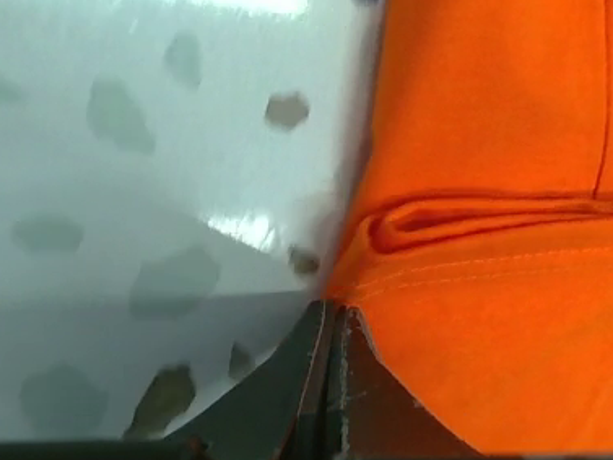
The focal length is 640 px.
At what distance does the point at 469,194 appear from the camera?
0.163m

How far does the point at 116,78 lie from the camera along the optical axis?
116mm

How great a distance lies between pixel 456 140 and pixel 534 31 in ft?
0.112

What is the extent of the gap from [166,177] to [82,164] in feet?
0.052

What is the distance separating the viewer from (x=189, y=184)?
129 millimetres

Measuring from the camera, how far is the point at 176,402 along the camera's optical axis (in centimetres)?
14.3

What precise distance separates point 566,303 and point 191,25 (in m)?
0.142

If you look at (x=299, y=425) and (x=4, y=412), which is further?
(x=4, y=412)

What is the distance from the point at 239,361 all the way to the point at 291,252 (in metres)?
0.028

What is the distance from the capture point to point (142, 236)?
0.127m

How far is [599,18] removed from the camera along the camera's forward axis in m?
0.167

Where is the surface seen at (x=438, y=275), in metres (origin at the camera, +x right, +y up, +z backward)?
(0.035, -0.012, -0.165)

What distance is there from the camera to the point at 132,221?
126 millimetres

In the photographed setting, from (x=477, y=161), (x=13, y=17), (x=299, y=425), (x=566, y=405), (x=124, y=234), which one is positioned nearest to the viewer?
(x=299, y=425)

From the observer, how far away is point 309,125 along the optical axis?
139 mm

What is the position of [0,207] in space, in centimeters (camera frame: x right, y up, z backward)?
(-5.2, 0.4, -11.3)

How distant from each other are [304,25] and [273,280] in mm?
57

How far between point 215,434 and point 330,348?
0.039m

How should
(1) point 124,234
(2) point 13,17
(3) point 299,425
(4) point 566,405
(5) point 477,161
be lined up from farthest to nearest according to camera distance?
(4) point 566,405
(5) point 477,161
(1) point 124,234
(2) point 13,17
(3) point 299,425

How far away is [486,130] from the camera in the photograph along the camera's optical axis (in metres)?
0.158

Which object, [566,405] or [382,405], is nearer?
[382,405]

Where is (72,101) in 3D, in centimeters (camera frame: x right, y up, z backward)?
(-4.0, 2.2, -11.4)

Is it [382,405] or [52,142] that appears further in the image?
[52,142]
